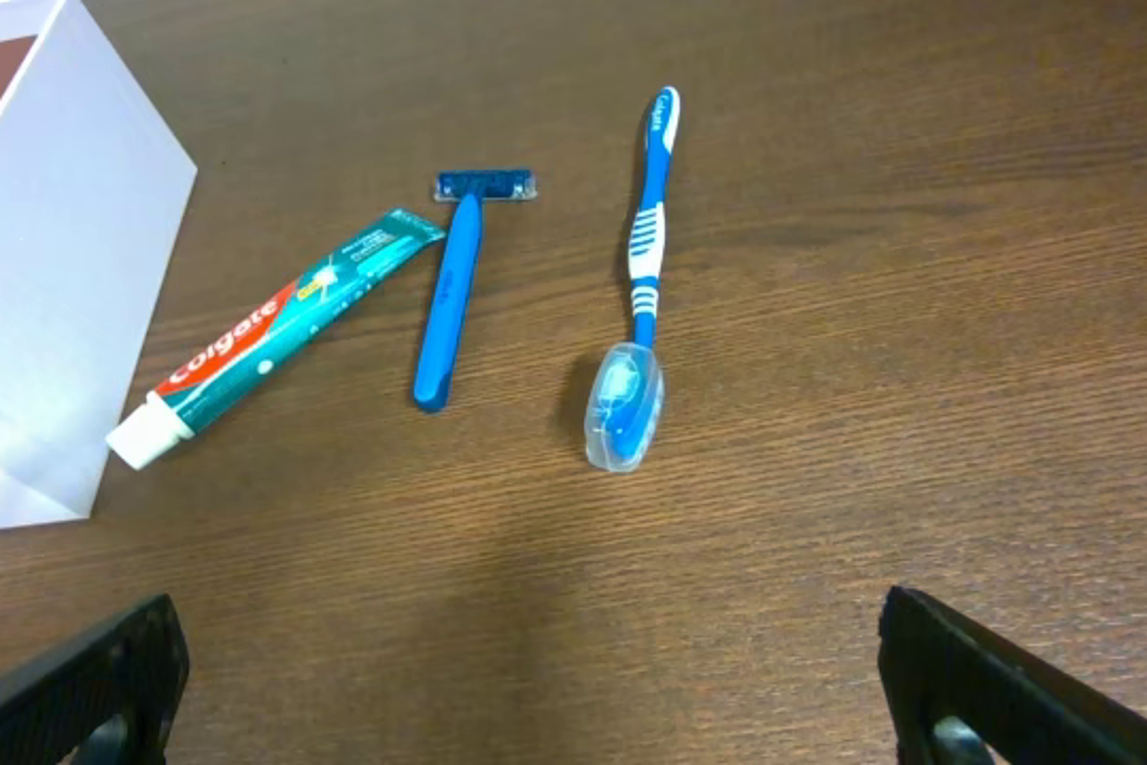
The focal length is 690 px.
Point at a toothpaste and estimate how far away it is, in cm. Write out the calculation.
Location: (207, 385)
Endpoints: (120, 455), (417, 217)
Size in the image = sqrt((417 - 120)**2 + (455 - 217)**2) = 381 px
Real size ~ 14.2 cm
Distance from the camera = focal length * real size / size in the image = 690 * 14.2 / 381 = 25.7 cm
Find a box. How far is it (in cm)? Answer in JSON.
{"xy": [18, 168], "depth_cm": 23.0}
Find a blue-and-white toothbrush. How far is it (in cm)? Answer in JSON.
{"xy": [621, 406], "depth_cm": 20.7}
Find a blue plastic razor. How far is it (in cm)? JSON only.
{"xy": [466, 188], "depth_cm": 29.6}
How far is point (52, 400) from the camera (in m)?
0.234
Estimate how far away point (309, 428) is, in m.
0.248
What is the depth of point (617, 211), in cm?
28.0
